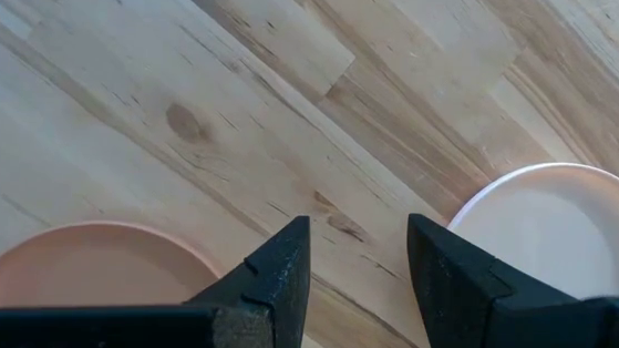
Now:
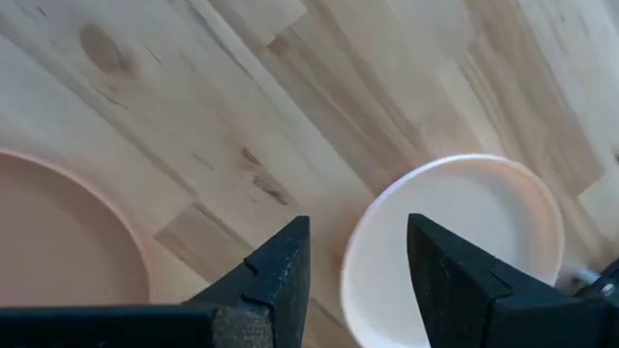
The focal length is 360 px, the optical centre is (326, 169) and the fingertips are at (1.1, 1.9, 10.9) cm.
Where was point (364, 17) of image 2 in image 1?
[408, 52]
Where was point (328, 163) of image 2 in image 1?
[396, 195]
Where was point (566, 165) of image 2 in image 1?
out of view
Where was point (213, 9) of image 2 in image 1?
[273, 72]
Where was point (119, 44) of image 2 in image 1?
[198, 117]
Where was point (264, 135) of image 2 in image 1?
[332, 177]
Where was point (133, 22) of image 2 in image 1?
[208, 96]
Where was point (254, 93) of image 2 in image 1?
[318, 140]
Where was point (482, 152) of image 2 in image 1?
[552, 160]
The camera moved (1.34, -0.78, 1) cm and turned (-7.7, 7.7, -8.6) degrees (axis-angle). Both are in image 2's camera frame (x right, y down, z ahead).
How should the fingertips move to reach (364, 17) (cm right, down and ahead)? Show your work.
Same point in image 1: (408, 52)
Lens distortion: small
With the camera's turn undone = (408, 52) rotated by (7.7, -7.7, 8.6) degrees = (382, 10)
Disparity in x = 382 - 364 = 18 px
Pixels from centre = 382 - 326 = 56 px
Depth = (focal length * move right - pixels from centre * move ahead) / disparity = (360 * 1.34 - 56 * 1) / 18 = (482.4 - 56) / 18 = 426.4 / 18 = 23.7 cm
Right of the camera = (x - centre x) * depth / focal length = (364 - 326) * 23.7 / 360 = 2.5 cm
Down from the camera = (y - centre y) * depth / focal length = (17 - 169) * 23.7 / 360 = -10.0 cm
From the fingertips = (right, down, depth) - fingertips = (2.5, -10.0, 23.7) - (1.1, 1.9, 10.9) = (1.4, -11.9, 12.8) cm
Between the fingers? no
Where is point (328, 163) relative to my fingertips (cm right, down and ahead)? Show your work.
Same point in image 1: (396, 195)
Lens distortion: small
With the camera's turn undone = (396, 195) rotated by (7.7, -7.7, 8.6) degrees = (346, 153)
Disparity in x = 346 - 328 = 18 px
Pixels from centre = 346 - 326 = 20 px
Depth = (focal length * move right - pixels from centre * move ahead) / disparity = (360 * 1.34 - 20 * 1) / 18 = (482.4 - 20) / 18 = 462.4 / 18 = 25.7 cm
Right of the camera = (x - centre x) * depth / focal length = (328 - 326) * 25.7 / 360 = 0.1 cm
Down from the camera = (y - centre y) * depth / focal length = (163 - 169) * 25.7 / 360 = -0.4 cm
From the fingertips = (right, down, depth) - fingertips = (0.1, -0.4, 25.7) - (1.1, 1.9, 10.9) = (-1.0, -2.3, 14.8) cm
Between the fingers? no
